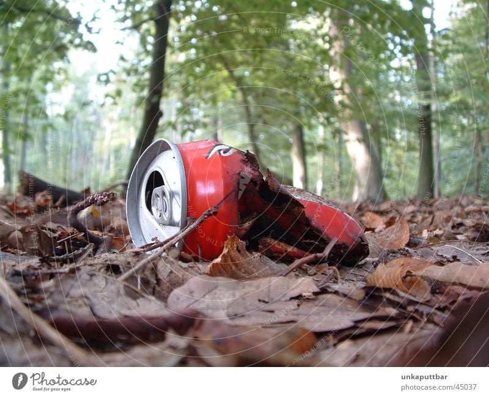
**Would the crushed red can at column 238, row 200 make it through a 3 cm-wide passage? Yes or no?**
no

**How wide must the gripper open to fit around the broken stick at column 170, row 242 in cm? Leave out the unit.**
0.3

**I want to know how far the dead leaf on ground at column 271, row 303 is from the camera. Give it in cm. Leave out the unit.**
25.7

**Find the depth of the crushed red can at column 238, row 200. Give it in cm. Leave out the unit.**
31.4

